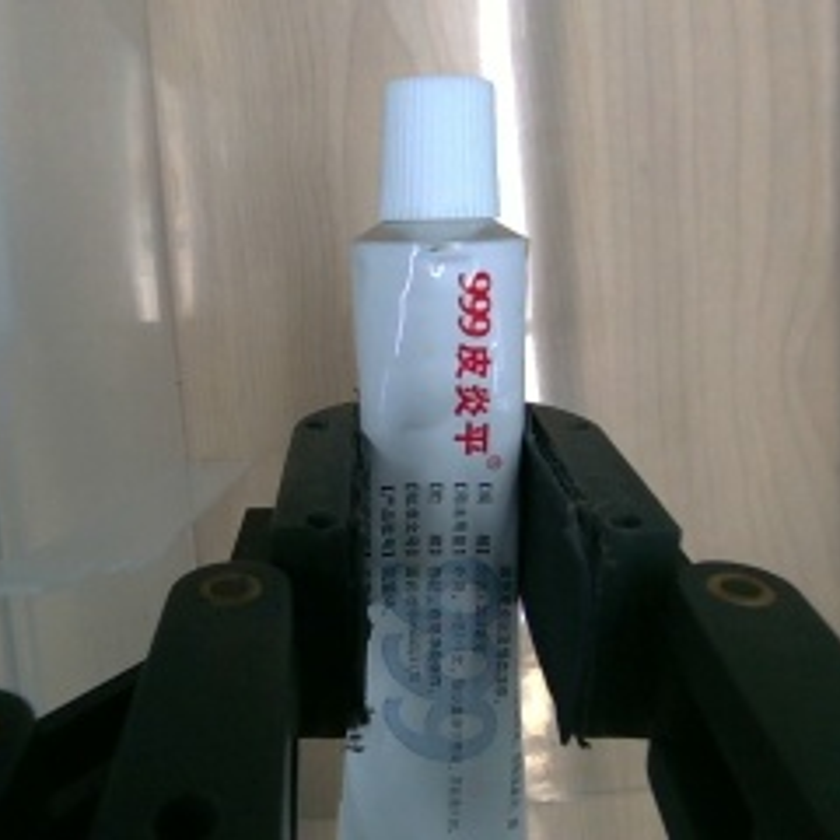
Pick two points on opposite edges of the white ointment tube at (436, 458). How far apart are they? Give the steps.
Physical size ≈ 1.9 cm
Endpoints: (364, 458), (518, 459)
Apparent size = √((518 − 364)² + (459 − 458)²) = 154 px
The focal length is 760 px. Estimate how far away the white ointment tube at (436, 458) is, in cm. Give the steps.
Distance = focal length × physical size ÷ apparent size = 760 × 1.9 ÷ 154 = 9.4 cm
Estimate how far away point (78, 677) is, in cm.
18.8
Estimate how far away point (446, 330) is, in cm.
9.1
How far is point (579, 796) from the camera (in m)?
0.195
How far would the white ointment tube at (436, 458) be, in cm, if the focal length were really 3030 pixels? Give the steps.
Distance = focal length × physical size ÷ apparent size = 3030 × 1.9 ÷ 154 = 37.4 cm
